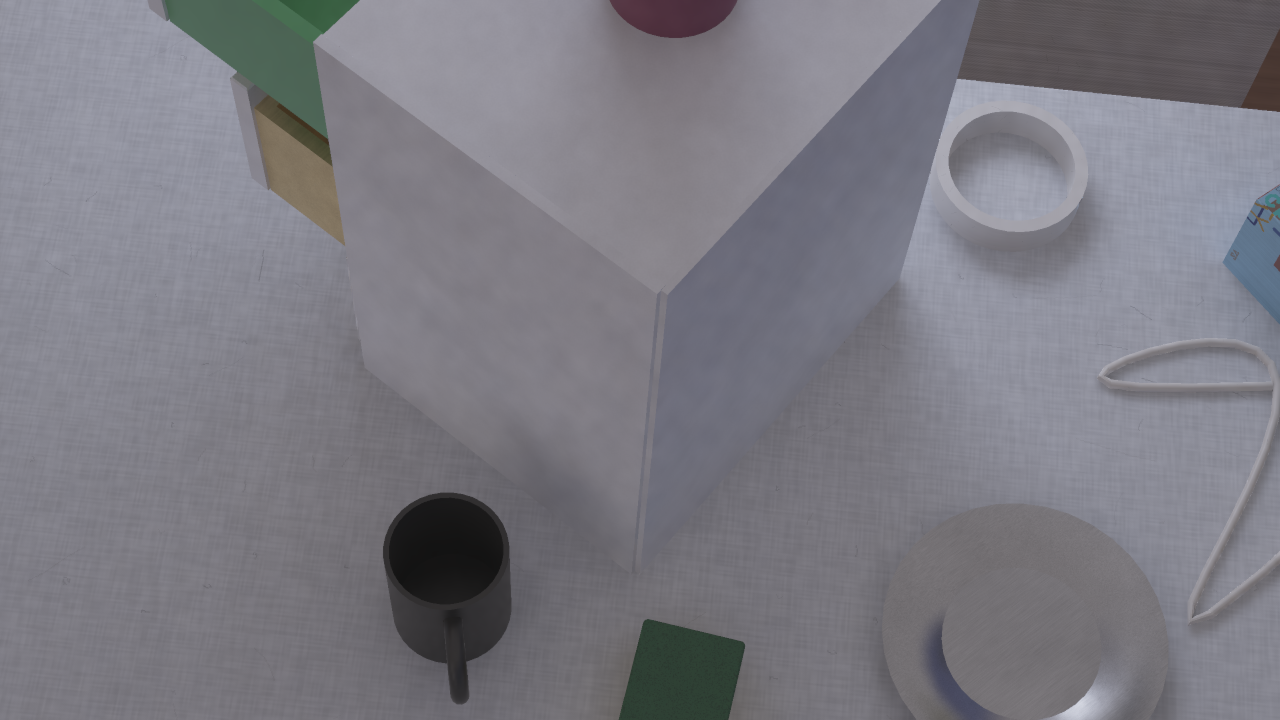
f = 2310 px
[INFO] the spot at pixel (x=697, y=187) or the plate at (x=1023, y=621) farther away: the plate at (x=1023, y=621)
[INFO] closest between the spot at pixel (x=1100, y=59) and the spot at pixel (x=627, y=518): the spot at pixel (x=627, y=518)
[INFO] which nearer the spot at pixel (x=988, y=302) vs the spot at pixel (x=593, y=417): the spot at pixel (x=593, y=417)
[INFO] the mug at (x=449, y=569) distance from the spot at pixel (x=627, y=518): 0.4 ft
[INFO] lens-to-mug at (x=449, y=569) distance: 4.2 ft
